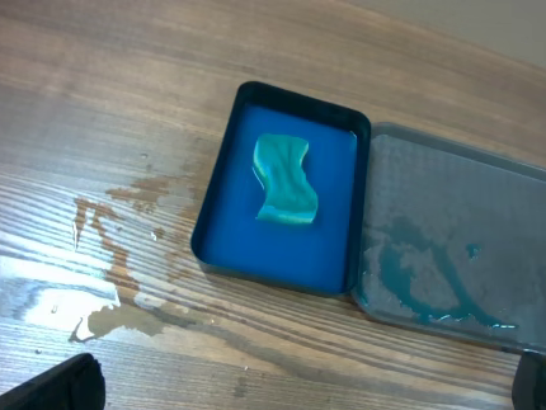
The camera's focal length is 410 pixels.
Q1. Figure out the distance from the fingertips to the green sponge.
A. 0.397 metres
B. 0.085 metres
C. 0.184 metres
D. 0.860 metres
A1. A

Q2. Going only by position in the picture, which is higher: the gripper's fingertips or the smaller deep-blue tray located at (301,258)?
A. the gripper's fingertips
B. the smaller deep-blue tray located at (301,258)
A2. B

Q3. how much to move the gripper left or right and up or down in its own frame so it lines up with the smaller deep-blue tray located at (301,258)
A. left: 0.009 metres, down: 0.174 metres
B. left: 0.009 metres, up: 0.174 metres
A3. A

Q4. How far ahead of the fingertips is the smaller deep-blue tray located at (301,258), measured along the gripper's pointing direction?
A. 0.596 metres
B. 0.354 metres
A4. B

